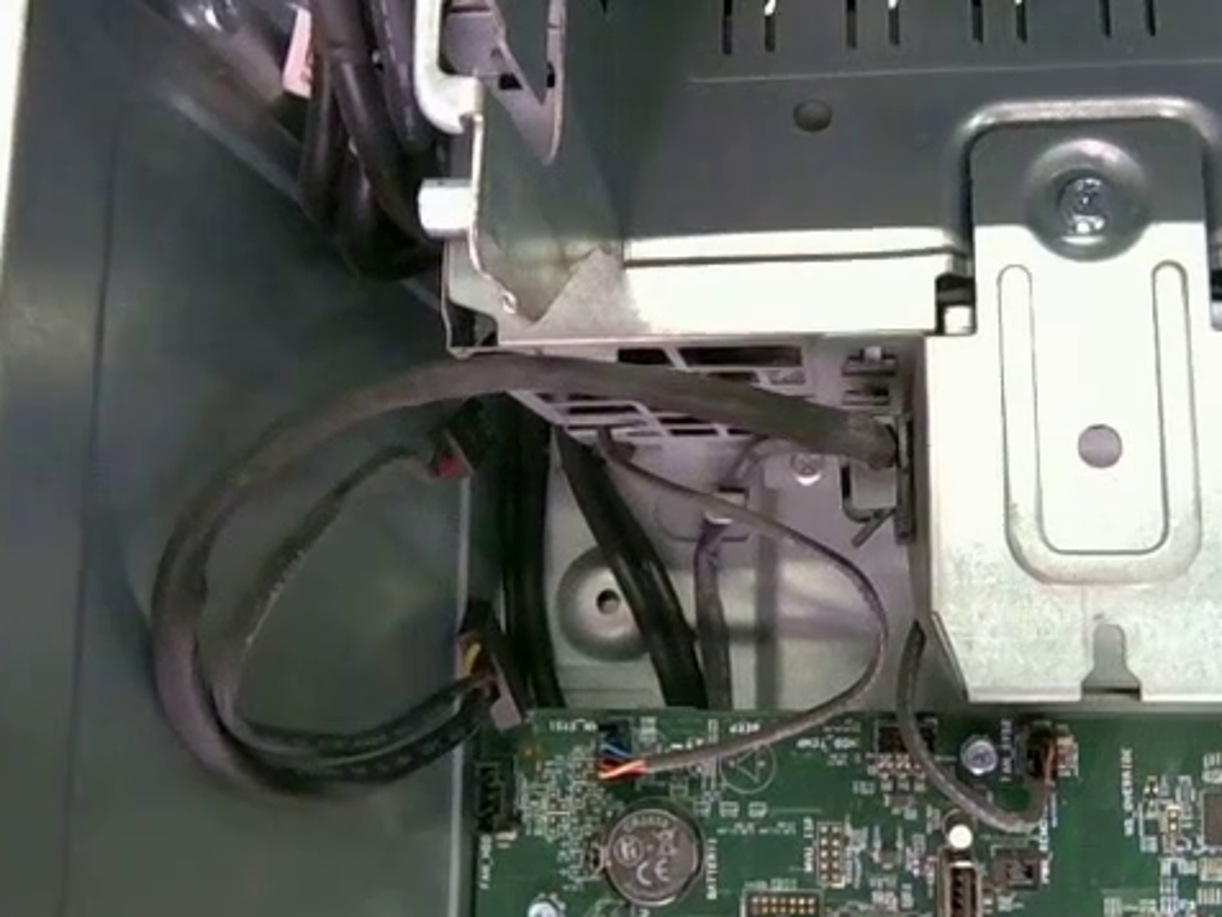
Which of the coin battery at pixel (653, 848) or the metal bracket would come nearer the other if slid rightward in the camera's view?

the coin battery

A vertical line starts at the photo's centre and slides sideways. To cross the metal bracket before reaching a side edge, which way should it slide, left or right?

right

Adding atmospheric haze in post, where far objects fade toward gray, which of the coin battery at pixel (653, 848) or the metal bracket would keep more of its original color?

the metal bracket

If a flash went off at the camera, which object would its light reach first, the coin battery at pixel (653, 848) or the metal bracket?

the metal bracket

